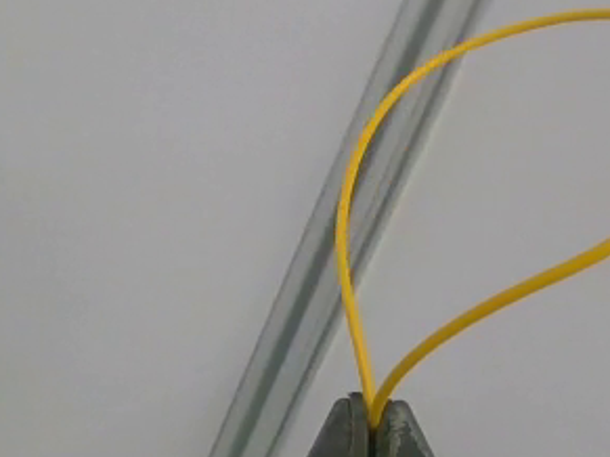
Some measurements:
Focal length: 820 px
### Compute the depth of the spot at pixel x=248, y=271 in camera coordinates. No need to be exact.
47 centimeters

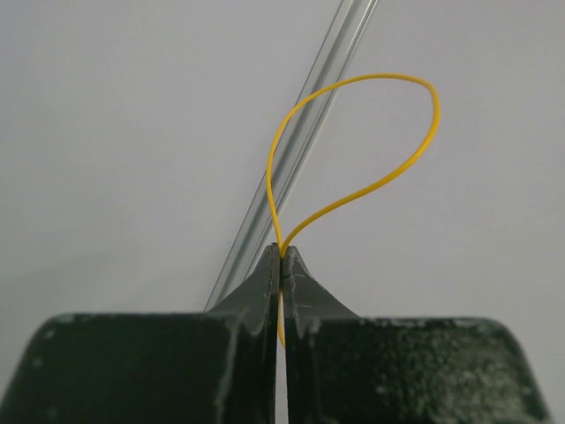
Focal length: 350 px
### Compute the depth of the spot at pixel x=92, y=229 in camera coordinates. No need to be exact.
43 centimeters

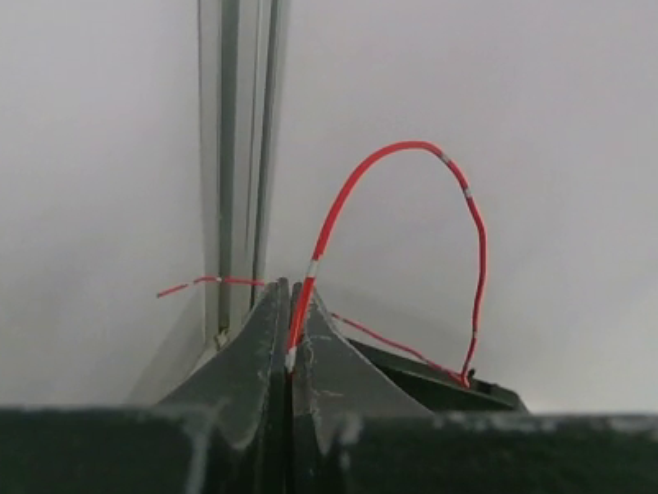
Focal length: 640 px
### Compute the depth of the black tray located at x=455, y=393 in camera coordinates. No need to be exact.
32 centimeters

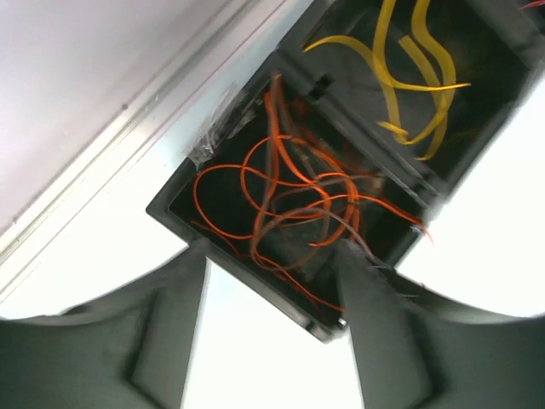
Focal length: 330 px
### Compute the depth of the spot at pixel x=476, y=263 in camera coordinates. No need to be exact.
32 centimeters

